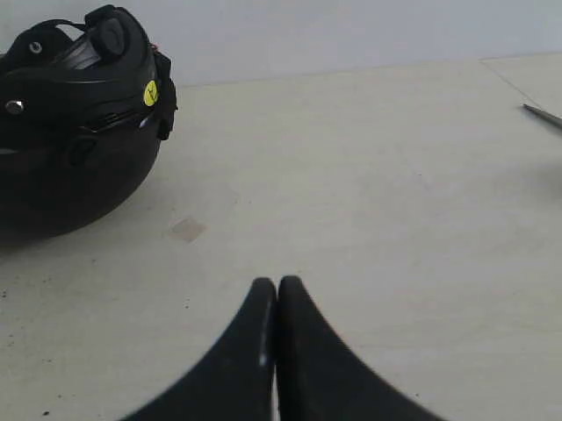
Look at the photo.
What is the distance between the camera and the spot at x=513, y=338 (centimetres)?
27.9

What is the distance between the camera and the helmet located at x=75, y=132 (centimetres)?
29.7

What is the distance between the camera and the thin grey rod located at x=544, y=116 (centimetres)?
49.6

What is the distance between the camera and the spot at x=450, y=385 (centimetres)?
25.9

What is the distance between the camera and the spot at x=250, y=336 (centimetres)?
8.5

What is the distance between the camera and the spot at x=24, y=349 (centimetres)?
29.8

